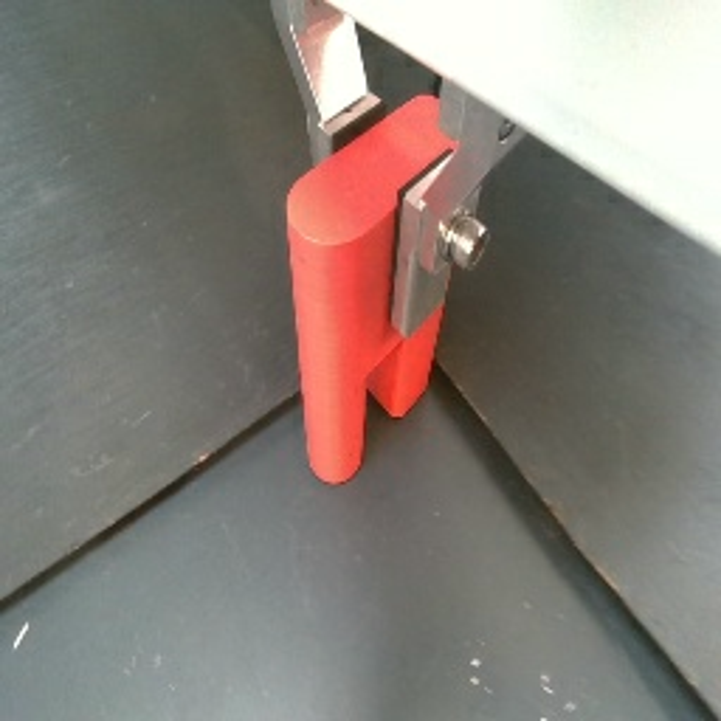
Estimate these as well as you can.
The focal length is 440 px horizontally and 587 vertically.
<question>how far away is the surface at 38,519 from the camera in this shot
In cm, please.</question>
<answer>16.2 cm</answer>
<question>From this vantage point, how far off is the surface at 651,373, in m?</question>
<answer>0.156 m</answer>
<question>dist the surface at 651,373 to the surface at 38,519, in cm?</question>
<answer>22.8 cm</answer>
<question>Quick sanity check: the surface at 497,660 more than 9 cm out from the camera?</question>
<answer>yep</answer>
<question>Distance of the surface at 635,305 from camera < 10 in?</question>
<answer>yep</answer>
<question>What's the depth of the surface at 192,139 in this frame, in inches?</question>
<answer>6.9 in</answer>
